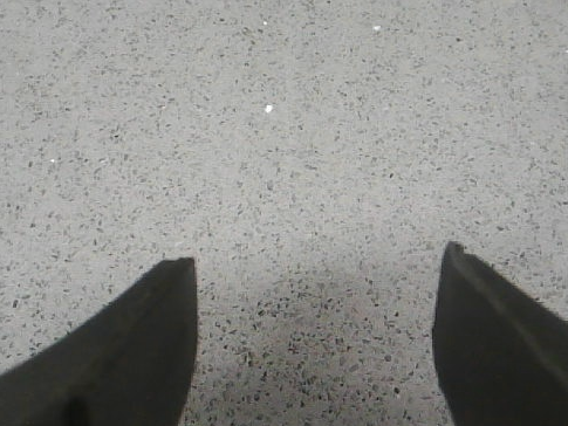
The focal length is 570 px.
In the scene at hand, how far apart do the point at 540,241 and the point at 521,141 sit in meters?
0.057

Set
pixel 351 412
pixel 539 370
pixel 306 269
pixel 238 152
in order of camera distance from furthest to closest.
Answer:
pixel 238 152, pixel 306 269, pixel 351 412, pixel 539 370

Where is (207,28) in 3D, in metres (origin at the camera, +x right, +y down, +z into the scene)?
(-0.045, -0.108, 0.333)

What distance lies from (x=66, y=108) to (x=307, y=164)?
0.439 ft

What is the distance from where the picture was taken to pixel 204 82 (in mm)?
319

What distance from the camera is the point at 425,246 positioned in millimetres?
279

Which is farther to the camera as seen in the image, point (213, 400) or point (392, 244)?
point (392, 244)

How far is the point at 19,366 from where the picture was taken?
8.0 centimetres

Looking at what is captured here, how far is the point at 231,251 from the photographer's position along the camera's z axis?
28.1 cm

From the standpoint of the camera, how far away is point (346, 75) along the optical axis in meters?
0.318

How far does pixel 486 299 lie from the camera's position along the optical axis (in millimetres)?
95

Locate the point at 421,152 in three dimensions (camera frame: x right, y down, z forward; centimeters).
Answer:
(7.2, -3.2, 29.9)

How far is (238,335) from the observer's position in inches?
10.49

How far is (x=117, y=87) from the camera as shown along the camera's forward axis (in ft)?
1.045

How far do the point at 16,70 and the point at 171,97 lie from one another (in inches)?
3.47

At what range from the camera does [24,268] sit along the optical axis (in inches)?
11.06

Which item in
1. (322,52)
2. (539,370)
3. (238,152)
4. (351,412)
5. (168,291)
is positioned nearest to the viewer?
(539,370)

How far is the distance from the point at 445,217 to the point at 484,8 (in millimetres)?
141

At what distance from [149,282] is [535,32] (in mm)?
307

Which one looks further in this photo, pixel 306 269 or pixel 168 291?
pixel 306 269

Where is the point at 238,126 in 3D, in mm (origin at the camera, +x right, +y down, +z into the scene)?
(-25, -46, 307)

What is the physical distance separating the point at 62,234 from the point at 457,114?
0.212 meters
